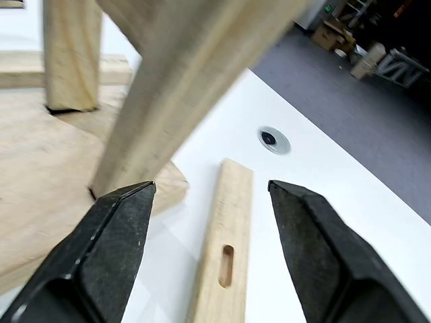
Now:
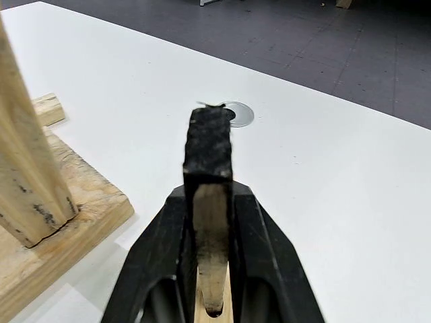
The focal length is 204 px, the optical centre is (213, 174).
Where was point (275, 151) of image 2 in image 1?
hidden
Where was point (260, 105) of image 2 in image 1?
[296, 142]
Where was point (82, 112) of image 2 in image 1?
hidden
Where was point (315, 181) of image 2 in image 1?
hidden
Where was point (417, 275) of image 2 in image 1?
out of view
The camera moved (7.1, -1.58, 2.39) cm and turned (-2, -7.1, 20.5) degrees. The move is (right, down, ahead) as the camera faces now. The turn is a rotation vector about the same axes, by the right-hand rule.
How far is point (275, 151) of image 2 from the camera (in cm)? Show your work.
Match in image 1: hidden, so can't triangulate
Estimated depth ≈ 21.2 cm
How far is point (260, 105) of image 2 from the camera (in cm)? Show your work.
Match in image 1: (296, 142)
Lens distortion: small
With the camera's turn undone = (296, 142) rotated by (2, 7.1, -20.5) degrees = (308, 99)
Shift in x = 308 − 260 = 48 px
Pixels from centre = 308 − 213 = 95 px
Depth = (focal length × move right − pixels from centre × move ahead) ÷ shift = (204 × 7.1 − 95 × 2.39) ÷ 48 = (1448.4 − 227.05) ÷ 48 = 1221.35 ÷ 48 = 25.4 cm
